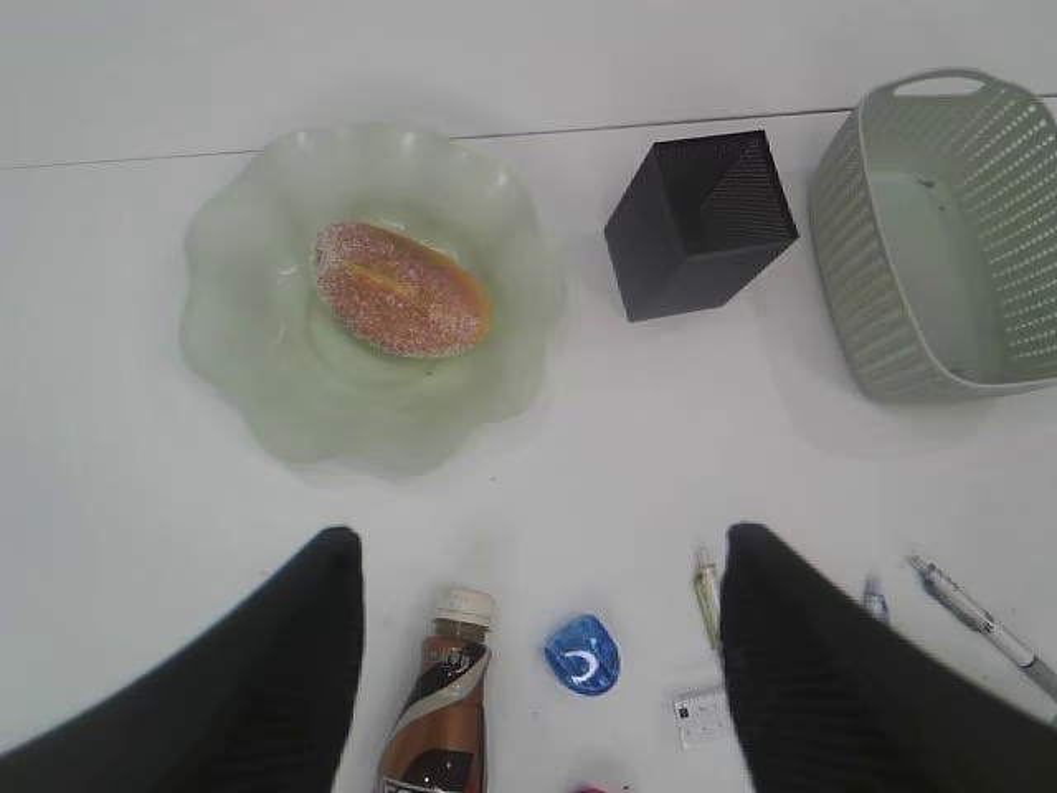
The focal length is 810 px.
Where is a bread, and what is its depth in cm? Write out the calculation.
Pixel: (402, 296)
Opposite edges: (315, 257), (485, 335)
Apparent size = √((485 − 315)² + (335 − 257)²) = 187 px
True size ≈ 10.9 cm
Distance = focal length × true size ÷ apparent size = 810 × 10.9 ÷ 187 = 47.2 cm
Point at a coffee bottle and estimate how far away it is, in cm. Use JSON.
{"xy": [435, 752], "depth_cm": 40.3}
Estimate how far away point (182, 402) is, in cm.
48.6
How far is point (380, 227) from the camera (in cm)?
48.7
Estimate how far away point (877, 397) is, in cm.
55.0
